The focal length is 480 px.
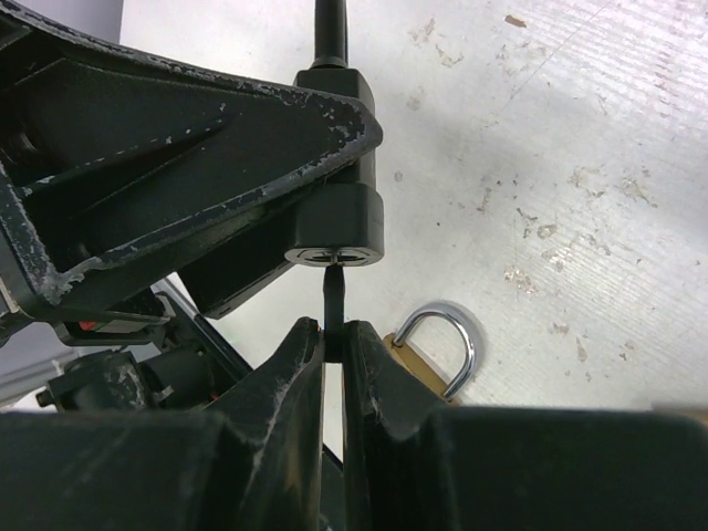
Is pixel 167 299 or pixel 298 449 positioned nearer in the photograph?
pixel 298 449

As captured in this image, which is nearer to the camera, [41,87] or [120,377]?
[41,87]

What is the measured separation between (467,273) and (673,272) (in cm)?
10.8

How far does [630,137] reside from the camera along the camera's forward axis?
0.762 ft

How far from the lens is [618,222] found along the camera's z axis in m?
0.243

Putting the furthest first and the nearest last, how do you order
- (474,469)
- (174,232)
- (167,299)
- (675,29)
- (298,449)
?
(167,299)
(675,29)
(174,232)
(298,449)
(474,469)

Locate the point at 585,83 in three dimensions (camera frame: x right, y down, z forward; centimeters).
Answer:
(11.5, -9.0, 23.9)

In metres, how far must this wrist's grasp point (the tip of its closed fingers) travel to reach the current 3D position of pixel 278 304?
0.278

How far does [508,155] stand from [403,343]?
145mm

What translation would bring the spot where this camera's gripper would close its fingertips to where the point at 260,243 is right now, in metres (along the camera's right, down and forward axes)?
(-0.028, -0.026, 0.026)

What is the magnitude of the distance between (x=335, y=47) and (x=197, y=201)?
58mm

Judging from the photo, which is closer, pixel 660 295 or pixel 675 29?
pixel 675 29

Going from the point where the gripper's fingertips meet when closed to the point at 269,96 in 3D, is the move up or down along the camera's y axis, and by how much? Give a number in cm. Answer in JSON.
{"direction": "up", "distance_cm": 5.9}

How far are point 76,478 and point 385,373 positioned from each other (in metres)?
0.069

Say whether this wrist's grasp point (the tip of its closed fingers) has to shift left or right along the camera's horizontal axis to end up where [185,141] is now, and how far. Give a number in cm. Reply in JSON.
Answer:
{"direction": "left", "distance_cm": 3.3}

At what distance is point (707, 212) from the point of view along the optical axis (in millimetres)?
220

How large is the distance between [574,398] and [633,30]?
192mm

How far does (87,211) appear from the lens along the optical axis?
111mm

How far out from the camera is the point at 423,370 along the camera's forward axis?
0.329 metres

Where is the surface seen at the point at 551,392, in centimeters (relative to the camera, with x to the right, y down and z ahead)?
(11.6, 7.4, 28.3)

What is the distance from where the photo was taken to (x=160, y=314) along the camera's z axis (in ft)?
0.498

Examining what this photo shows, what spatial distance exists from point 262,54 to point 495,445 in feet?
1.273

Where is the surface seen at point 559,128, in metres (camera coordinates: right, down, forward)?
(0.107, -0.071, 0.251)

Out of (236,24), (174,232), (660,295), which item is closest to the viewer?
(174,232)

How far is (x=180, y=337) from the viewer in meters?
0.511

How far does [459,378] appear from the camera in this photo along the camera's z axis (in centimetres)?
30.5

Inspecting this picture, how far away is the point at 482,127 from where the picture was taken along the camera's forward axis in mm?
275
